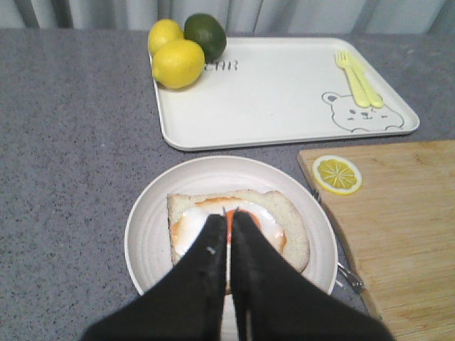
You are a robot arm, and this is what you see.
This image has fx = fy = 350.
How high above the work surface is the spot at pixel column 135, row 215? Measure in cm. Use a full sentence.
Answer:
Measured up from the work surface, the spot at pixel column 135, row 215 is at 2.1 centimetres.
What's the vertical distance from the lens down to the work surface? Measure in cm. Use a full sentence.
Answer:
The lens's height over the work surface is 31.4 centimetres.
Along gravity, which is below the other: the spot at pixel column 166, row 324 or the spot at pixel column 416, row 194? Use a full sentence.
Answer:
The one that's lower is the spot at pixel column 416, row 194.
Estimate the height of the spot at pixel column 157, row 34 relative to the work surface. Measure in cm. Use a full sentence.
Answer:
Relative to the work surface, the height of the spot at pixel column 157, row 34 is 5.0 centimetres.
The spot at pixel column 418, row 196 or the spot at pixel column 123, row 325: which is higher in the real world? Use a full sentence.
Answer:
The one that's higher is the spot at pixel column 123, row 325.
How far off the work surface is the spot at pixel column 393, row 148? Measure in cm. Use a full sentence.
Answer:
Measured up from the work surface, the spot at pixel column 393, row 148 is at 1.7 centimetres.
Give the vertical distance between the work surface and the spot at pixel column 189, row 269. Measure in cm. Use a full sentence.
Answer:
The spot at pixel column 189, row 269 is 23.5 centimetres above the work surface.
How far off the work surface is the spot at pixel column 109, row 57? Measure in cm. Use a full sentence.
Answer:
Measured up from the work surface, the spot at pixel column 109, row 57 is at 0.0 centimetres.
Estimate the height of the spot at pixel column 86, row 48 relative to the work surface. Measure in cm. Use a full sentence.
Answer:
Relative to the work surface, the height of the spot at pixel column 86, row 48 is 0.0 centimetres.
